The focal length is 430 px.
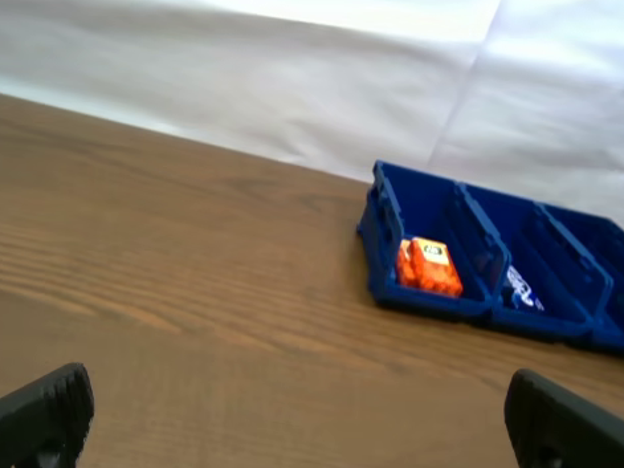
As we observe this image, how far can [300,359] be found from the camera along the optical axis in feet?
1.045

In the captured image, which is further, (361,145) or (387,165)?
(361,145)

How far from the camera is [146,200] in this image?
435 mm

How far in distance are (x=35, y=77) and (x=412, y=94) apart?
1.593 ft

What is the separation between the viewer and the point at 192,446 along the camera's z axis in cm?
24.2

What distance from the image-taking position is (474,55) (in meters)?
0.524

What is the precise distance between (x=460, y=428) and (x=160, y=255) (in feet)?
0.898

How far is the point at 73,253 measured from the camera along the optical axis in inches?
13.47

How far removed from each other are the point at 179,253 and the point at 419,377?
0.227 meters

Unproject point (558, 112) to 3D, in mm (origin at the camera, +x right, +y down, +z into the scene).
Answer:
(315, -156, 563)

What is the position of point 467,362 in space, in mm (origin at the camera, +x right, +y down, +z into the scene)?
(130, 108, 368)

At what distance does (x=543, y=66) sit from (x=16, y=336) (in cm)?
60.6

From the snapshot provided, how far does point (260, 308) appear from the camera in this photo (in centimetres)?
35.1

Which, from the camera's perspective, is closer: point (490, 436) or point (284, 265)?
point (490, 436)

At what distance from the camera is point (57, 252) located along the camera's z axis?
33.9 centimetres

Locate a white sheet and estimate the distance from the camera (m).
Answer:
(272, 62), 0.527 m

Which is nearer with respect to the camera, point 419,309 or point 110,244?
point 110,244

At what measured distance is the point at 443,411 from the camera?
0.316 meters
